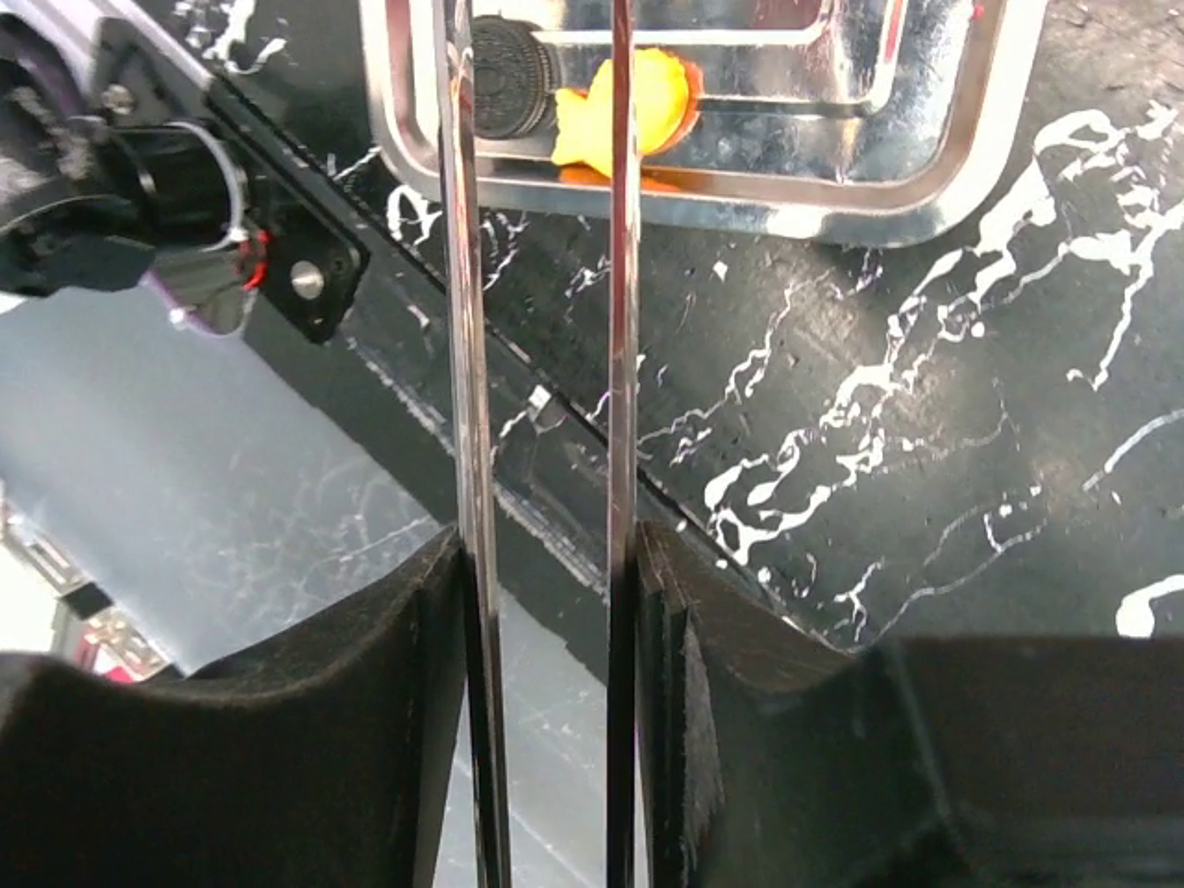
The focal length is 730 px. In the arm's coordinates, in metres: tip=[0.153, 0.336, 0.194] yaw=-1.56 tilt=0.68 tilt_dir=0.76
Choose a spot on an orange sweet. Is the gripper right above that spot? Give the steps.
Orange sweet: pixel (657, 98)
Where the gripper would land: (775, 340)
Gap right in the picture ≈ -0.049 m
Gap up in the picture ≈ 0.089 m
Picture right, in the arm's axes = (cos(yaw), sin(yaw)) = (cos(-1.56), sin(-1.56)) = (0.011, -1.000)
Picture up, in the arm's axes = (-sin(yaw), cos(yaw)) = (1.000, 0.011)
Move = gap right × picture right + gap up × picture up = -0.049 × (0.011, -1.000) + 0.089 × (1.000, 0.011) = (0.088, 0.050) m
Target = tip + move = (0.153, 0.336) + (0.088, 0.050) = (0.241, 0.386) m
Length of the move = √(0.088² + 0.050²) = 0.101 m
Lined up (within 0.02 m)? 0.101 ≥ 0.02, so no
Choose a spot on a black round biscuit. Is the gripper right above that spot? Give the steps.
Black round biscuit: pixel (504, 91)
Where the gripper would land: (775, 340)
Gap right in the picture ≈ -0.115 m
Gap up in the picture ≈ 0.092 m
Picture right, in the arm's axes = (cos(yaw), sin(yaw)) = (cos(-1.56), sin(-1.56)) = (0.011, -1.000)
Picture up, in the arm's axes = (-sin(yaw), cos(yaw)) = (1.000, 0.011)
Move = gap right × picture right + gap up × picture up = -0.115 × (0.011, -1.000) + 0.092 × (1.000, 0.011) = (0.091, 0.116) m
Target = tip + move = (0.153, 0.336) + (0.091, 0.116) = (0.244, 0.452) m
Length of the move = √(0.091² + 0.116²) = 0.147 m
Lined up (within 0.02 m)? 0.147 ≥ 0.02, so no
